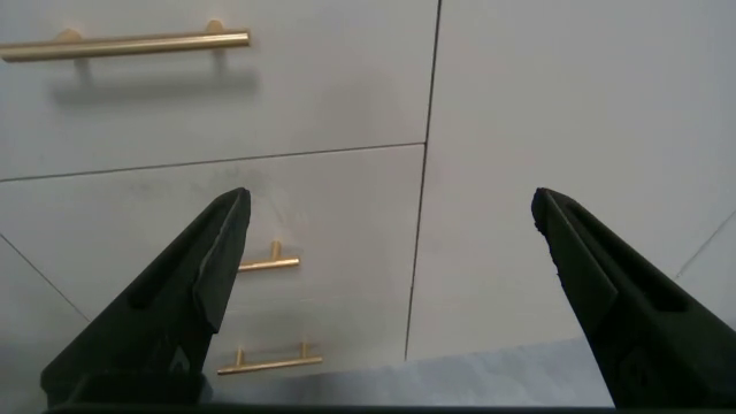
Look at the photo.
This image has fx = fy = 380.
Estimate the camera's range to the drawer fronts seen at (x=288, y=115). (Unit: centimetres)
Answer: Roughly 31.1 centimetres.
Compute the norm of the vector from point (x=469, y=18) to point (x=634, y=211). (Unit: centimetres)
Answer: roughly 37.0 centimetres
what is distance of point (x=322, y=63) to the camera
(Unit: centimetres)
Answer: 28.5 centimetres, roughly.
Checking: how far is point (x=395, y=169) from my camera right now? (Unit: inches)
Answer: I'd estimate 14.6 inches.
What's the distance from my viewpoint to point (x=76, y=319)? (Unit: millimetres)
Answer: Close to 458 millimetres.
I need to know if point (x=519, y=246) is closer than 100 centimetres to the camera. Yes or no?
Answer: yes
